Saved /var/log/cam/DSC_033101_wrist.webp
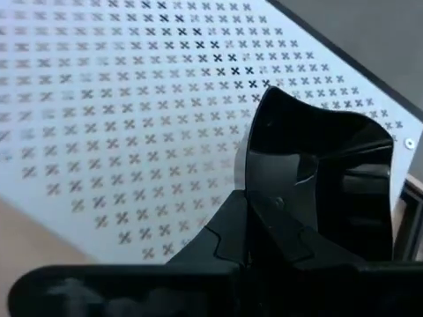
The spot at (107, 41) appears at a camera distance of 19.5 centimeters.
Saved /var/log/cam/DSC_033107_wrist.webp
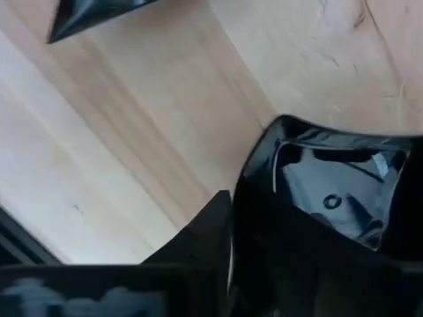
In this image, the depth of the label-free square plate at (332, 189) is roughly 11.1 centimeters.
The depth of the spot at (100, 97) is 12.1 centimeters.
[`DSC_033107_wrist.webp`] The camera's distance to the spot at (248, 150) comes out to 12.2 centimeters.
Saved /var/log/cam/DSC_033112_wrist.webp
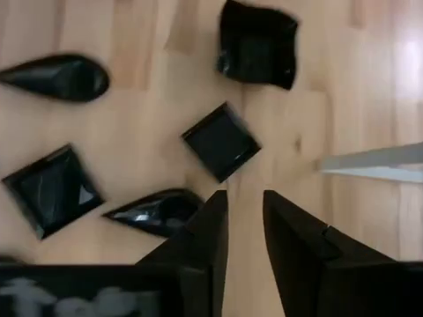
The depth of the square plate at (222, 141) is 30.0 centimeters.
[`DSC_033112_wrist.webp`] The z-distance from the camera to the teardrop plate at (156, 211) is 27.3 centimeters.
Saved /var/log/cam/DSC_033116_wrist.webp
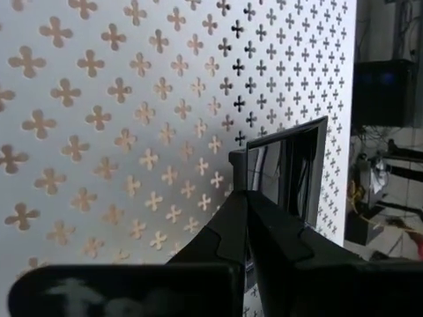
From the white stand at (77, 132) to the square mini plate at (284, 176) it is 9.0 centimeters.
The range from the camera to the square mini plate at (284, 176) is 13.5 centimeters.
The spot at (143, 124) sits 10.2 centimeters from the camera.
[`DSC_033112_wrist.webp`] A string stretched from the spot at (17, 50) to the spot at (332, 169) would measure 33.1 centimeters.
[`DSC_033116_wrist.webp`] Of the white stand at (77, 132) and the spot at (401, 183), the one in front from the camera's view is the white stand at (77, 132).
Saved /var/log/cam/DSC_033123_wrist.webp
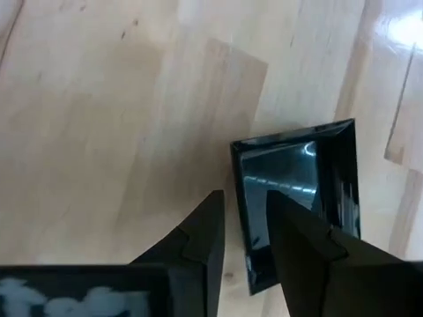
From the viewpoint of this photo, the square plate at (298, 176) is 13.0 centimeters away.
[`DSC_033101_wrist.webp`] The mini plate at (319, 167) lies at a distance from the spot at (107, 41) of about 15.8 centimeters.
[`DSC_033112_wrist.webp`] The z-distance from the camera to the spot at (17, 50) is 27.3 centimeters.
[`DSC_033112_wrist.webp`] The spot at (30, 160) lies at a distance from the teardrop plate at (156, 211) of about 12.4 centimeters.
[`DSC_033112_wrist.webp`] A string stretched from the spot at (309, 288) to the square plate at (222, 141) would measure 24.0 centimeters.
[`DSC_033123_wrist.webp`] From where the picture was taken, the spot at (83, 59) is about 9.7 centimeters away.
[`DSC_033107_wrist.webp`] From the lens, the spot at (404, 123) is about 10.8 centimeters away.
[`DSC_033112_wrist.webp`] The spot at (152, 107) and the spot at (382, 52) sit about 31.2 centimeters from each other.
